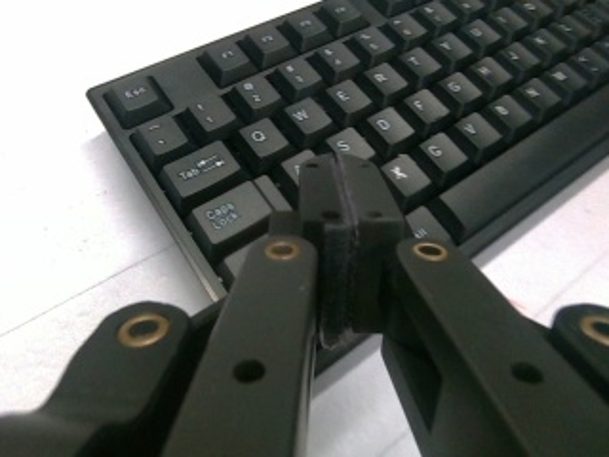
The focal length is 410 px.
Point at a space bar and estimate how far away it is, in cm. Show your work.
Location: (510, 176)
Edge pixels: (528, 138), (554, 173)
Size in the image = √((554 − 528)² + (173 − 138)²) = 44 px
Physical size ≈ 1.6 cm
Distance = focal length × physical size / size in the image = 410 × 1.6 / 44 = 14.9 cm
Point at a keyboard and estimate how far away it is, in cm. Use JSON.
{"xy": [482, 94], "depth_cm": 16.8}
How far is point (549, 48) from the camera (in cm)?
17.9
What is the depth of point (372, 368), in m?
0.128
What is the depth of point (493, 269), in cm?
14.9
